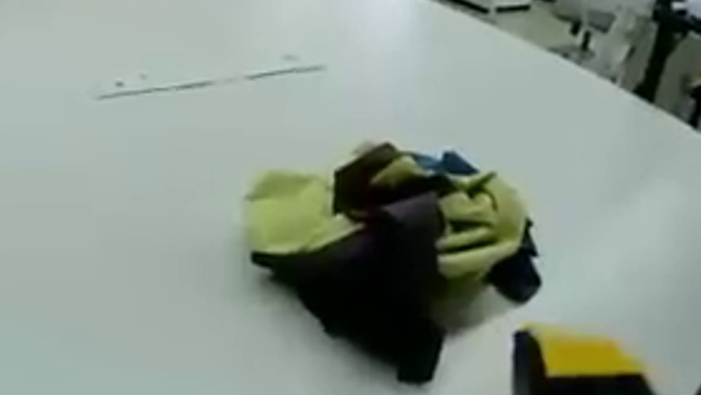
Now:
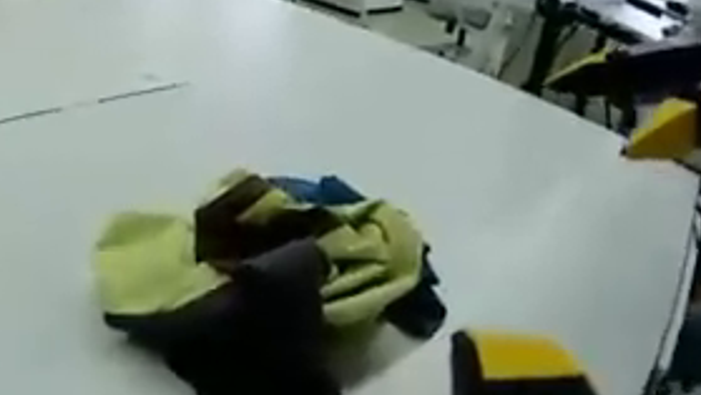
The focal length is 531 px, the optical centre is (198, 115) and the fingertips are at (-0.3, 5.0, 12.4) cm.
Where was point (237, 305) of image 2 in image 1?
[367, 249]
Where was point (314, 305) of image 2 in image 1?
[431, 255]
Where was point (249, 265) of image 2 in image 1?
[385, 211]
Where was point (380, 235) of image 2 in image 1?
[490, 203]
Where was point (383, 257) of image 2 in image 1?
[491, 222]
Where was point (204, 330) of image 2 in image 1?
[335, 271]
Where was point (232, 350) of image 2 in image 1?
[356, 290]
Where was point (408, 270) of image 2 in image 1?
[512, 236]
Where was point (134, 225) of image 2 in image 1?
[279, 182]
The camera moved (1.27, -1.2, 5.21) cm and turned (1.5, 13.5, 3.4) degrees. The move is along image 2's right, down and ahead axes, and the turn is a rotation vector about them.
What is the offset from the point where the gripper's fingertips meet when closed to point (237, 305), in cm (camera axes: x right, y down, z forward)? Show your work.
Same point in image 1: (367, 249)
Lens distortion: small
Corrected for the turn = (367, 249) rotated by (-1.5, -13.5, -3.4) degrees = (245, 251)
Disparity in y = 251 - 305 = -54 px
Pixels from centre = 251 - 115 = 136 px
Depth = (focal length × move down - pixels from centre × move ahead) / disparity = (531 × (-1.2) - 136 × 5.21) / (-54) = (-637.2 - 708.56) / (-54) = -1345.76 / (-54) = 24.9 cm
Right of the camera ≈ 1.9 cm
Down from the camera ≈ 9.4 cm
From the fingertips = (right, down, depth) - fingertips = (1.9, 9.4, 24.9) - (-0.3, 5.0, 12.4) = (2.2, 4.4, 12.5) cm
Would the fingertips close on that exact spot? no
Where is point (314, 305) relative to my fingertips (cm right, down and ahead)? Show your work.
Same point in image 1: (431, 255)
Lens distortion: noticeable, but triangulation still works here
Corrected for the turn = (431, 255) rotated by (-1.5, -13.5, -3.4) degrees = (302, 250)
Disparity in y = 250 - 305 = -55 px
Pixels from centre = 250 - 115 = 135 px
Depth = (focal length × move down - pixels from centre × move ahead) / disparity = (531 × (-1.2) - 135 × 5.21) / (-55) = (-637.2 - 703.35) / (-55) = -1340.55 / (-55) = 24.4 cm
Right of the camera ≈ 5.7 cm
Down from the camera ≈ 9.3 cm
From the fingertips = (right, down, depth) - fingertips = (5.7, 9.3, 24.4) - (-0.3, 5.0, 12.4) = (6.0, 4.3, 12.0) cm
Would the fingertips close on that exact spot? no
